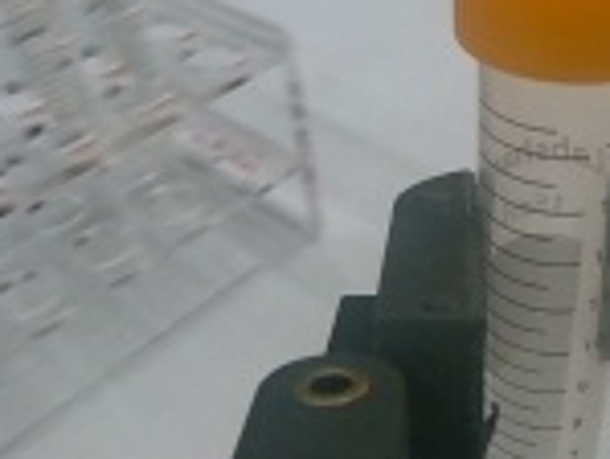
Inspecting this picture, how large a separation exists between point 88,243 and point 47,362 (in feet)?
0.12

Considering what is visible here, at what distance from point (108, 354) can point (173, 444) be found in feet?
0.13

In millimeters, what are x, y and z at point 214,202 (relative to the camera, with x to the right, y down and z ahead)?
(-25, -8, 275)

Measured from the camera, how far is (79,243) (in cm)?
26.7

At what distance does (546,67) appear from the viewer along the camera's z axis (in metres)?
0.07

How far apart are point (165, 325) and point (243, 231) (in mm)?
44

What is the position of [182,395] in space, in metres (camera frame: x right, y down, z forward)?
(-0.033, 0.046, 0.257)

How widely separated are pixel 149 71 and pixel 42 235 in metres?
0.06

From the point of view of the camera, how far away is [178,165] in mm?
284

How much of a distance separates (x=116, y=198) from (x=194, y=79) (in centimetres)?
4.7

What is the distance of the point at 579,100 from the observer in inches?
2.67

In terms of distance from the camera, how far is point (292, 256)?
0.29 meters

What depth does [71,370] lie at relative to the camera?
26.7cm

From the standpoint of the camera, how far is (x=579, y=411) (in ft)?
0.30

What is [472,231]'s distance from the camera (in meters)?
0.08

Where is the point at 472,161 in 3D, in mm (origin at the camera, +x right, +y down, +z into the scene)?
(61, -25, 320)

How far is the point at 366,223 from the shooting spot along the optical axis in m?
0.30

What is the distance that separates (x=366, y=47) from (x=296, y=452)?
34.6cm
